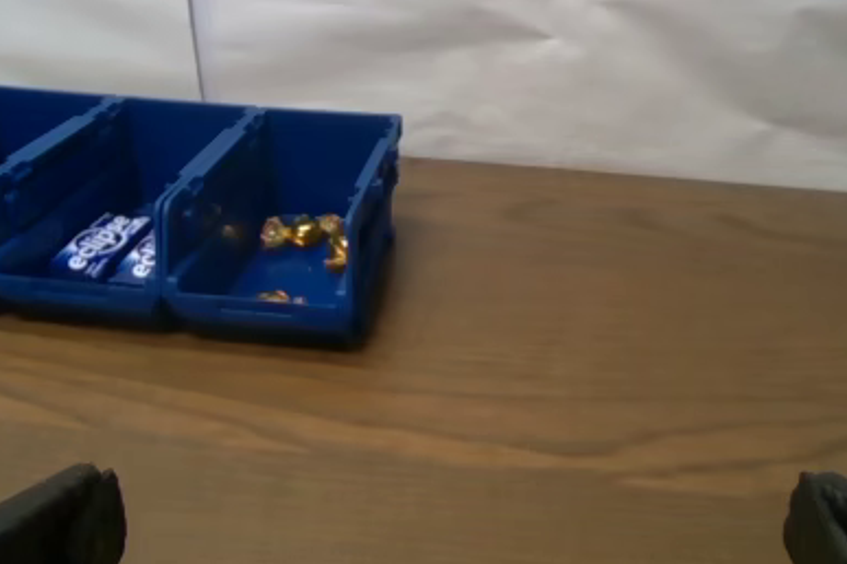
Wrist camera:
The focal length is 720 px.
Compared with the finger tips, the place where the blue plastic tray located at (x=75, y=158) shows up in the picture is higher.
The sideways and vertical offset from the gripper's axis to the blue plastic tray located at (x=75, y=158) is 0.241 m left and 0.081 m down.
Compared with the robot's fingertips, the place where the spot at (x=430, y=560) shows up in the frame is lower.
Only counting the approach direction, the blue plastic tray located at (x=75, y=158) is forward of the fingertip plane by 0.331 m.
